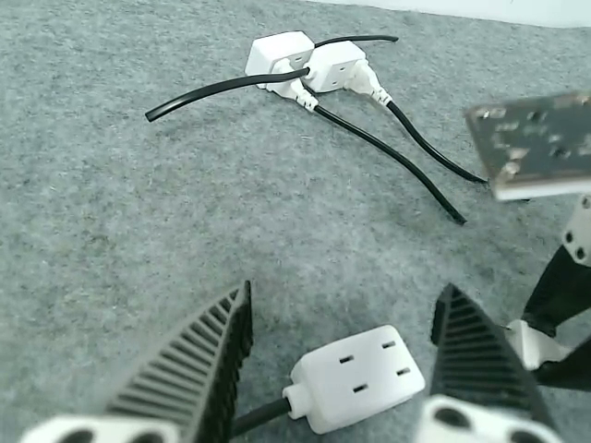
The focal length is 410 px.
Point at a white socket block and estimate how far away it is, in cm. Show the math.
Location: (355, 377)
Opposite edges: (290, 405), (410, 354)
Span in pixels = √((410 − 290)² + (405 − 354)²) = 130 px
Physical span ≈ 5.7 cm
Distance = focal length × physical span ÷ span in pixels = 410 × 5.7 ÷ 130 = 18.0 cm
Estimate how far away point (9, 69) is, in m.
0.254
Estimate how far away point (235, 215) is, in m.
0.227
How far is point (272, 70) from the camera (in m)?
0.290
